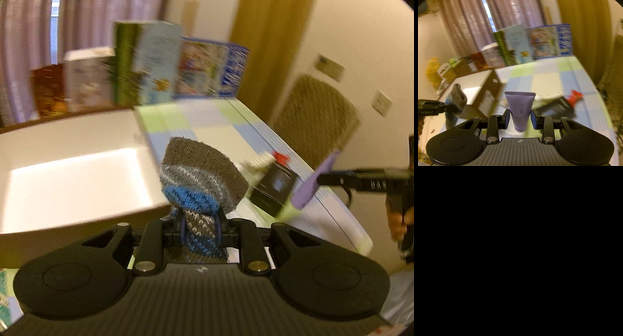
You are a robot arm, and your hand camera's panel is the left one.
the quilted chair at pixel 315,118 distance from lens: 34.2 in
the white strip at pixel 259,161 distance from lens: 17.5 in
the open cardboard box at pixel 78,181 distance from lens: 13.2 in
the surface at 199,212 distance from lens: 4.5 in
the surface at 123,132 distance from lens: 15.6 in
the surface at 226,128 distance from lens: 23.5 in
